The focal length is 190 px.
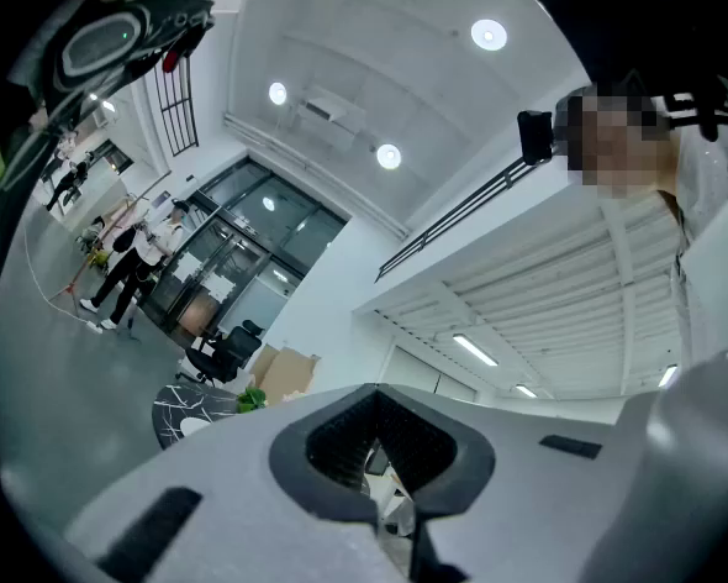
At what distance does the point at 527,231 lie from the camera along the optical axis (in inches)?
42.52

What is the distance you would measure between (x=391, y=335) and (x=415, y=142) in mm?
4030

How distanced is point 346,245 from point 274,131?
3610mm

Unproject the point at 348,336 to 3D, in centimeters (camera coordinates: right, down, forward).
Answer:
(-31.2, 90.1, 366.6)

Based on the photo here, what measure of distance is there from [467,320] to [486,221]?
1522 millimetres

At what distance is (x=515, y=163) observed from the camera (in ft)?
5.12

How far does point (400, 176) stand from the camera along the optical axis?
370.0cm

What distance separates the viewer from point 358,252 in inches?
168.12

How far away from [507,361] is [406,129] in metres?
4.95

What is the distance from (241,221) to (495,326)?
5.35 metres

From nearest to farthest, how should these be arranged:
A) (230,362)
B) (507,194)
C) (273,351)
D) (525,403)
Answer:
(507,194), (230,362), (273,351), (525,403)

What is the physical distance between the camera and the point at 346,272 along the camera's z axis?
13.227 feet

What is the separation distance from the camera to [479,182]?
2667 mm

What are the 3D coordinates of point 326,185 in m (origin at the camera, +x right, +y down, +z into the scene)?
(-0.968, -2.663, 4.340)

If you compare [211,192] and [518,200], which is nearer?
[518,200]

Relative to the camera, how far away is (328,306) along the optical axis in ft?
12.09

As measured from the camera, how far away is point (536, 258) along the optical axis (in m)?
1.40

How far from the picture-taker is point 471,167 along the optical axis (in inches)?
109.14

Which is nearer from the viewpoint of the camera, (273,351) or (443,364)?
(273,351)

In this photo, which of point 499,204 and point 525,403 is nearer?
point 499,204

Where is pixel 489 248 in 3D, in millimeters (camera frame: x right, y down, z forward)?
(1058, -368, 1376)

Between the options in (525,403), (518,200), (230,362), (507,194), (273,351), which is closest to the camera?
(518,200)

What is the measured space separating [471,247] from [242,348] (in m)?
2.88
